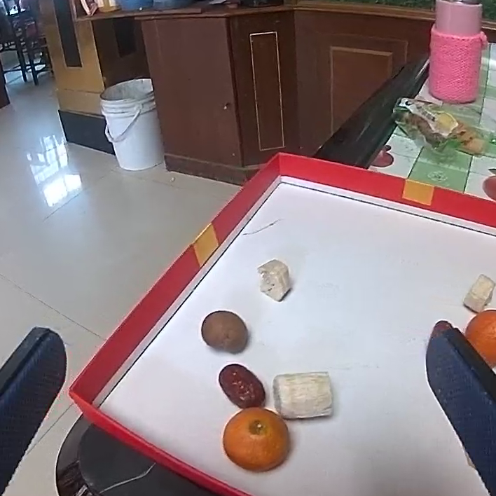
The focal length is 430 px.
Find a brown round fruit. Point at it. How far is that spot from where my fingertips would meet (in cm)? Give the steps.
Where the fingertips would meet: at (246, 317), depth ≈ 13.1 cm
Brown round fruit: at (221, 327), depth ≈ 23.0 cm
Ahead = object depth − fingertip depth = 23.0 − 13.1 = 9.9 cm
Right of the fingertips ≈ -1.4 cm
Down from the fingertips ≈ 3.2 cm
Straight-line distance = √(ahead² + right² + down²) = √(9.9² + (-1.4)² + 3.2²) = 10.5 cm
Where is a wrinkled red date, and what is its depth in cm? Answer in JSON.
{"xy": [241, 384], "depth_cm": 20.5}
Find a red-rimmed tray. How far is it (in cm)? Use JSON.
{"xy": [384, 255], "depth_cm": 29.8}
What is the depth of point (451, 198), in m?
0.315
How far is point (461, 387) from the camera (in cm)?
8.5
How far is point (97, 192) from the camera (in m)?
1.866
